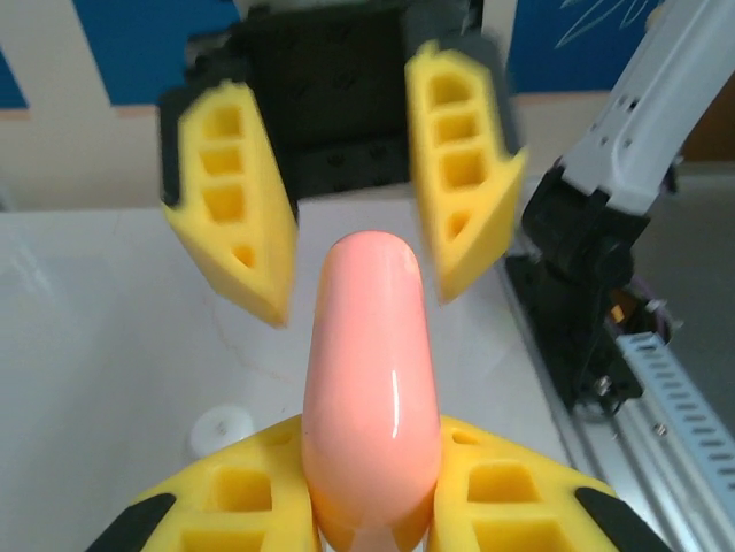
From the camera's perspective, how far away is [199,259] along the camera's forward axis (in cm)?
11.4

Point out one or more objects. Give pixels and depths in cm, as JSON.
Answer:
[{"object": "case", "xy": [370, 368], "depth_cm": 6.5}, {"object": "white round disc", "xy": [221, 429], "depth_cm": 34.3}]

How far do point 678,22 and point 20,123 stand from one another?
0.770m

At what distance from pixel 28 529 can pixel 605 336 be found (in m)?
0.486

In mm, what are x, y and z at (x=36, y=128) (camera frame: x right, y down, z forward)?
(-470, -208, 632)

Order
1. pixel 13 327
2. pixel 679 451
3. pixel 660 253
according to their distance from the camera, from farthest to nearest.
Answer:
pixel 660 253, pixel 13 327, pixel 679 451

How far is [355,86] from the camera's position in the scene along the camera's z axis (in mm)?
148

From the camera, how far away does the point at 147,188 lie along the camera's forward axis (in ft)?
2.268

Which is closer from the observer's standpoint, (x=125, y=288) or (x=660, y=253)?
(x=125, y=288)

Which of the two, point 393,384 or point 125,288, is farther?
point 125,288

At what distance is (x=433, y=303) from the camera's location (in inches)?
18.86

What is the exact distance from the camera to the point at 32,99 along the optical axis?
1.996 ft

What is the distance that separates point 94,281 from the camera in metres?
0.521

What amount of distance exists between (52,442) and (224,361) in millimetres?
146

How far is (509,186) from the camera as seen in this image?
108 mm

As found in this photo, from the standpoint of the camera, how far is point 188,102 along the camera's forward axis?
0.402 feet

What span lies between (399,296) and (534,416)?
0.338m

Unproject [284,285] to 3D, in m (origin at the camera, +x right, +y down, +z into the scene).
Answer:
(-0.022, 0.003, 0.120)
